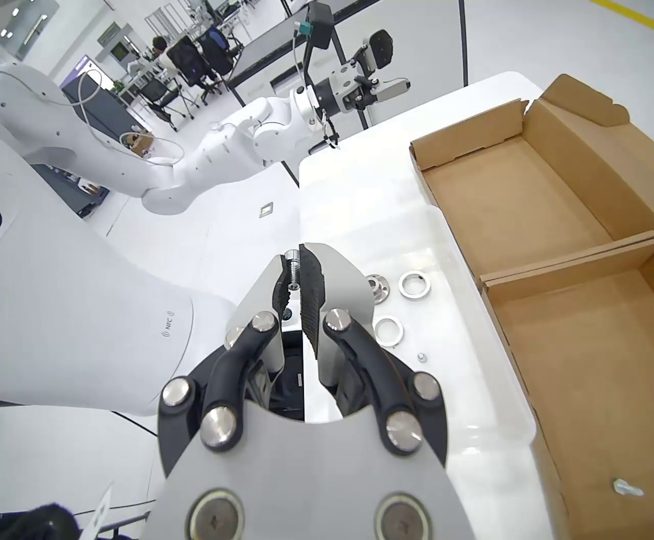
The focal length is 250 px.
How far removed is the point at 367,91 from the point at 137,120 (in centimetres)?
391.9

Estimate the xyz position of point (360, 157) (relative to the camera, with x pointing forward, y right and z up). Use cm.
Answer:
(63.9, 12.6, 26.8)

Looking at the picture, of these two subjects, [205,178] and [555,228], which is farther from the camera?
[205,178]

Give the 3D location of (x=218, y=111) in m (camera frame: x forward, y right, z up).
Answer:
(2.637, -1.026, 1.608)

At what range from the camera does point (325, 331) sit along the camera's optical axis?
8.4 centimetres

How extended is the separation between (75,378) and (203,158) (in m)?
0.383

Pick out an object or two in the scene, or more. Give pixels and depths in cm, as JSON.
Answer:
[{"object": "small silver bolt", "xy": [293, 262], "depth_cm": 12.6}]

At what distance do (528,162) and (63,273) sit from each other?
0.721 metres

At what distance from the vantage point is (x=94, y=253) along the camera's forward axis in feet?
1.044

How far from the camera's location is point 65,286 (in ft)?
0.888

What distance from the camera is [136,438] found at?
4.376ft

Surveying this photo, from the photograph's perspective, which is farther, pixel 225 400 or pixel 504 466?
pixel 504 466

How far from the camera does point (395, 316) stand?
396 millimetres

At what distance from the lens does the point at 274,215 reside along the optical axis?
5.681 feet

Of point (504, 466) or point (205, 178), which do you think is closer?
point (504, 466)

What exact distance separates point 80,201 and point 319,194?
13.432ft

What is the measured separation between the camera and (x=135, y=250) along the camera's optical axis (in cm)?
254.6

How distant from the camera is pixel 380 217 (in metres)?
0.512
